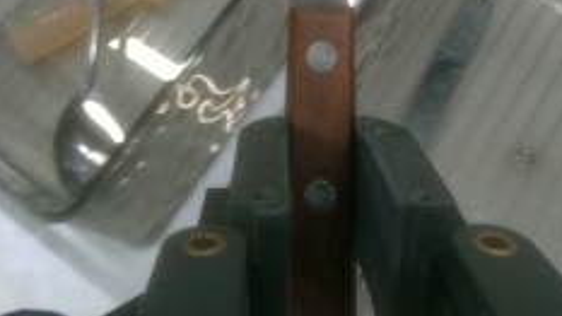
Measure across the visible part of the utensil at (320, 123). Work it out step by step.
Actual span ~ 1.1 cm
Edges: (288, 123), (353, 123)
Span in pixels = 353 - 288 = 65 px
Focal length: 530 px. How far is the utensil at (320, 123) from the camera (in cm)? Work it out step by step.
Depth = focal length * actual span / span in pixels = 530 * 1.1 / 65 = 9.0 cm
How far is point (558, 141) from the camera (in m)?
0.225
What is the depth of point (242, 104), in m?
0.234
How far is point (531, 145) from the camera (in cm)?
22.5
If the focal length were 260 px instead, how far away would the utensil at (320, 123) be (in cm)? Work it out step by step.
Depth = focal length * actual span / span in pixels = 260 * 1.1 / 65 = 4.4 cm
